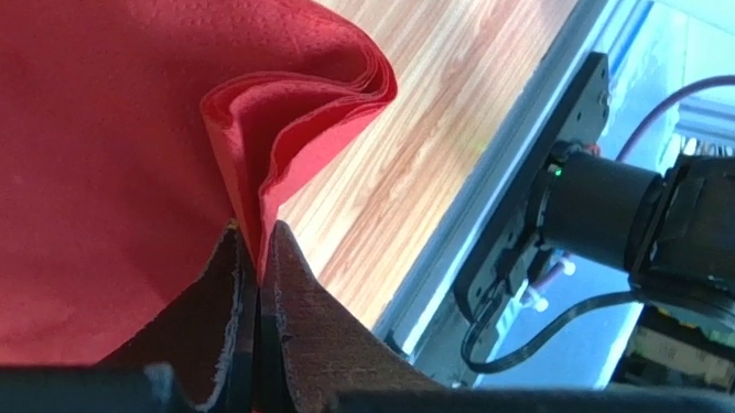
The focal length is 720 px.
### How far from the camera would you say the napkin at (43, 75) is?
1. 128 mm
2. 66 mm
1

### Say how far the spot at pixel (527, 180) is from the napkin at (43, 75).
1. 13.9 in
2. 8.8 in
1

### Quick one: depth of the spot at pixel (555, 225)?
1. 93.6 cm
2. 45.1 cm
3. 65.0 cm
2

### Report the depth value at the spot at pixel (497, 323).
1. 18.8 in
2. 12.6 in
1

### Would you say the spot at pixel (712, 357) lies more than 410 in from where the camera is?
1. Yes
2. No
2

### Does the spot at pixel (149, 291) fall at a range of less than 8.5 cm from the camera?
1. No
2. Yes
1

